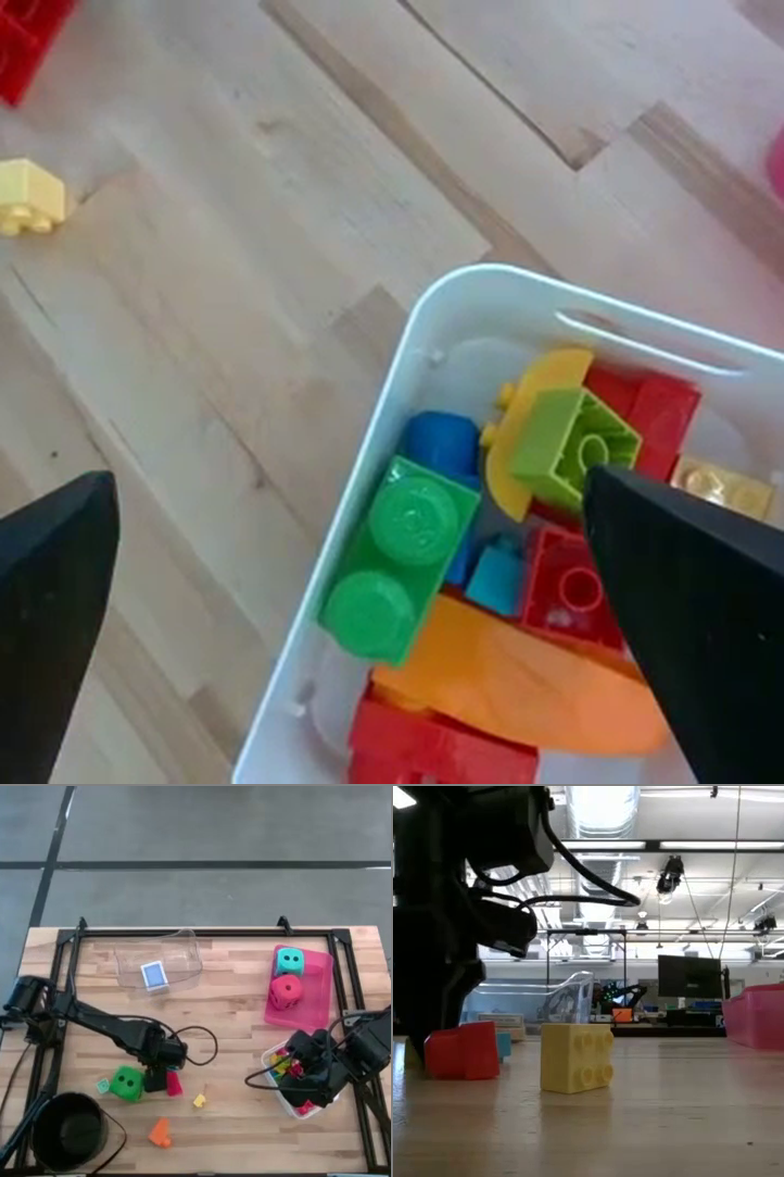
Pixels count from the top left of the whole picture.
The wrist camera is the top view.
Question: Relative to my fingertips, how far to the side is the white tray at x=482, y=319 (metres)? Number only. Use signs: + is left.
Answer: -0.055

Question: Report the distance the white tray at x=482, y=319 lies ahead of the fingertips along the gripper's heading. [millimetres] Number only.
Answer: 158

